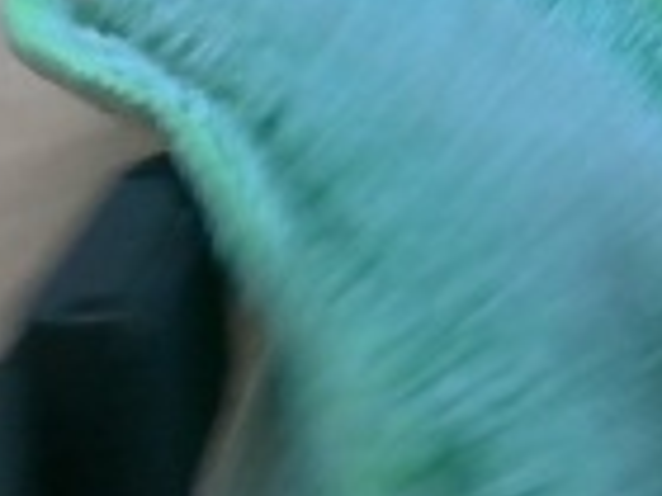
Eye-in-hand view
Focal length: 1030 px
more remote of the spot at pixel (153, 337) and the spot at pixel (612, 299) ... The spot at pixel (612, 299).
